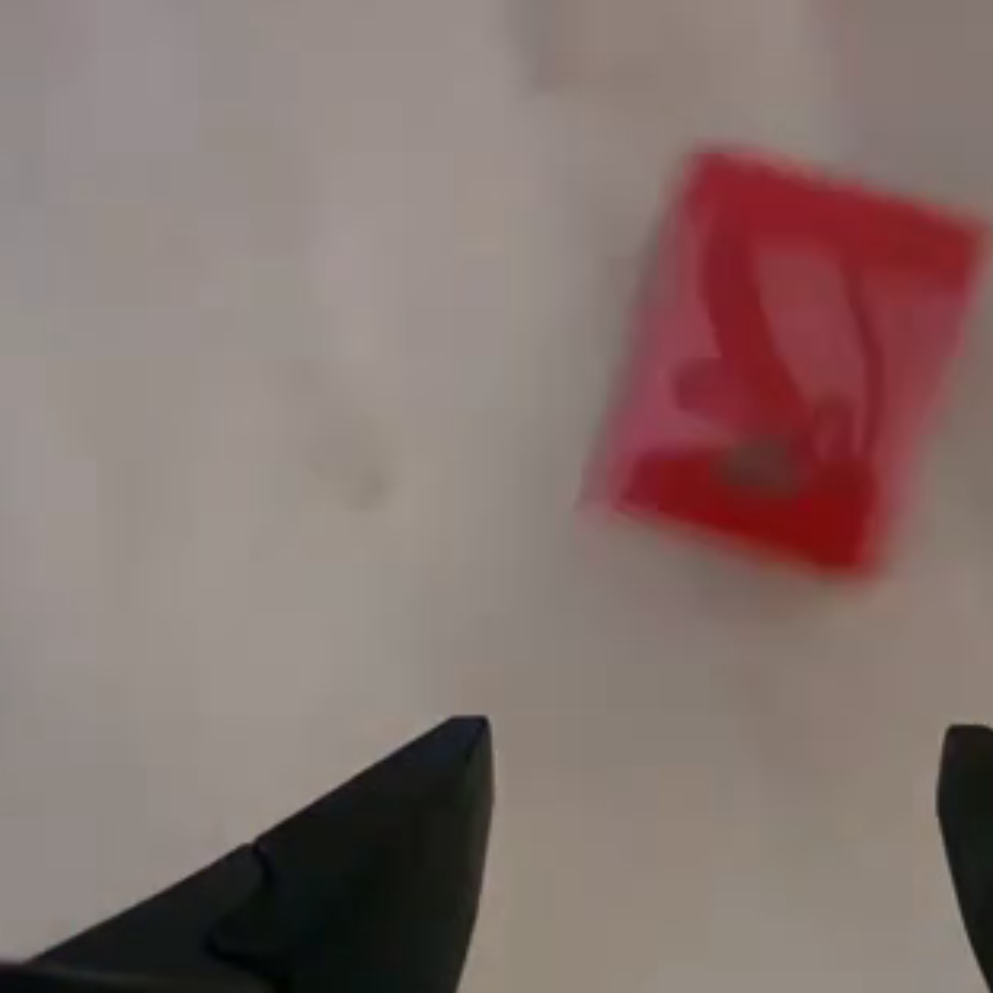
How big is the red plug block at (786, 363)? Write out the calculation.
True span: about 5.4 cm
Endpoints: (734, 540), (840, 185)
Span in the image = sqrt((840 - 734)^2 + (540 - 185)^2) = 370 px
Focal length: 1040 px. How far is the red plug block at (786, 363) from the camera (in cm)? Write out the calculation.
Distance from the camera = focal length * true span / span in the image = 1040 * 5.4 / 370 = 15.2 cm
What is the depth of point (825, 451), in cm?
15.2
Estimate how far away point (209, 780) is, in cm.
18.9
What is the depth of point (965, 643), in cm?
17.9
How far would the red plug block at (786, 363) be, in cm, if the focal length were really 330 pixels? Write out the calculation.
Distance from the camera = focal length * true span / span in the image = 330 * 5.4 / 370 = 4.8 cm
